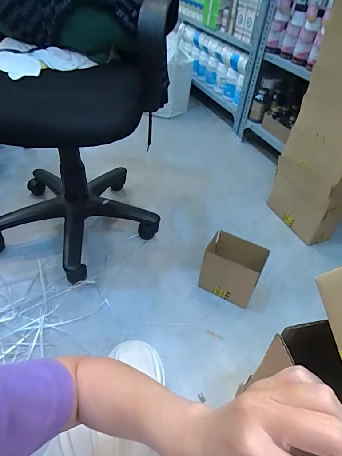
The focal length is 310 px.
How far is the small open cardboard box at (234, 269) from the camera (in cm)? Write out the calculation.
Edges: (242, 239), (218, 296)
Actual span ≈ 18.0 cm
Span in the image = √((242 - 218)² + (296 - 239)²) = 62 px
Depth = focal length · actual span / span in the image = 310 · 18.0 / 62 = 90.0 cm
